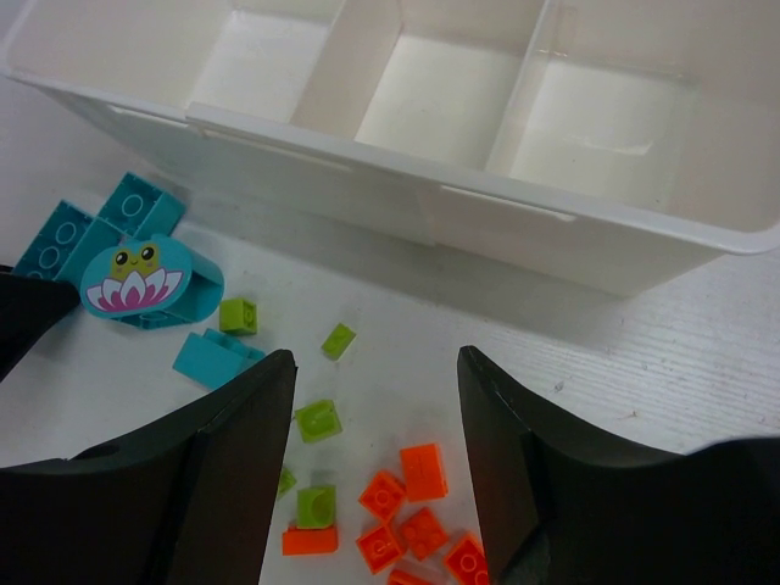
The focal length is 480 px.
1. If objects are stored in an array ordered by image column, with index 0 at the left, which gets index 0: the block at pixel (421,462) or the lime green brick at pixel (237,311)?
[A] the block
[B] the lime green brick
[B]
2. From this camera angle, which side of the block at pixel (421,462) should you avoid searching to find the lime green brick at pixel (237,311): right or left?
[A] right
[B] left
[A]
